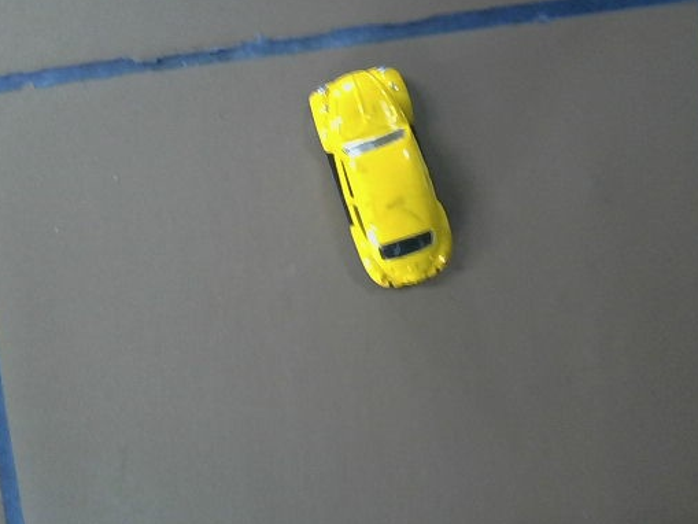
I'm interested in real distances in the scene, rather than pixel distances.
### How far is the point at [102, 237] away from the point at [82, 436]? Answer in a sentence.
In the real scene, the point at [102, 237] and the point at [82, 436] are separated by 4.3 in, point to point.

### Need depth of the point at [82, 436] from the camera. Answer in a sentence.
The point at [82, 436] has a depth from the camera of 13.4 in.

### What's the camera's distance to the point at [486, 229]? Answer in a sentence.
From where the picture was taken, the point at [486, 229] is about 13.1 in away.

